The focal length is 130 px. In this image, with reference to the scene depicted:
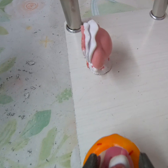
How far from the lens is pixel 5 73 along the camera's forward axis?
12.01 inches

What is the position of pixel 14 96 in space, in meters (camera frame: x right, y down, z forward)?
(-0.119, 0.021, 0.278)

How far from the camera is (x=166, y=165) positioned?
12.5cm

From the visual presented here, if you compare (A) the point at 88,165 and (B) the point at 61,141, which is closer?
(A) the point at 88,165

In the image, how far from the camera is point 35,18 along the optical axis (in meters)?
0.376

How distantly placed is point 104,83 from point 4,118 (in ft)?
0.596

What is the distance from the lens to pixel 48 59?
0.307 meters

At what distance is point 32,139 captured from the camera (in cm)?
23.4

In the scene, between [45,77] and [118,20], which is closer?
[118,20]

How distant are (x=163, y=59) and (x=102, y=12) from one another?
238mm

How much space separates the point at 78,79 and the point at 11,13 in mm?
312

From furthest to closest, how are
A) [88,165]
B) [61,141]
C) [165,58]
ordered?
[61,141] → [165,58] → [88,165]

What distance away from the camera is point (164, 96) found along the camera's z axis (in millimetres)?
159

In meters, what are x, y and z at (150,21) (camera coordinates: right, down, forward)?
(0.125, -0.112, 0.229)

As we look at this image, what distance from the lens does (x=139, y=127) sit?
0.485 ft

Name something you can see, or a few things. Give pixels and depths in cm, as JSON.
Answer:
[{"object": "white-rimmed toy", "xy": [97, 46], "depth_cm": 14.6}, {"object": "orange-rimmed toy", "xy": [116, 144], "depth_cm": 10.6}]

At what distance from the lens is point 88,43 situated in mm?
148

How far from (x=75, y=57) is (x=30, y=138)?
139mm
